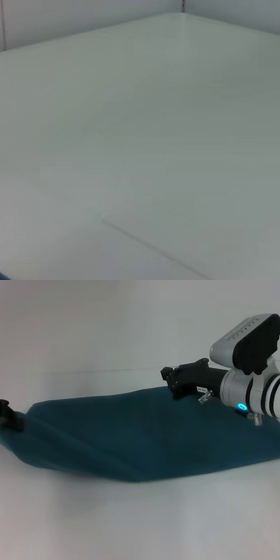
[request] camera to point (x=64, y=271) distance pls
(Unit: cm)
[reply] Close to 40.0 cm.
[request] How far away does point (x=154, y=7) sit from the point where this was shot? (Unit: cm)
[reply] Depth: 106.4 cm.
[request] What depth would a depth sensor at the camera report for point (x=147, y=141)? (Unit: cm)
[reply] Estimated at 59.3 cm.
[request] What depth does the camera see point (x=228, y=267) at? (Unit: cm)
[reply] 40.9 cm.
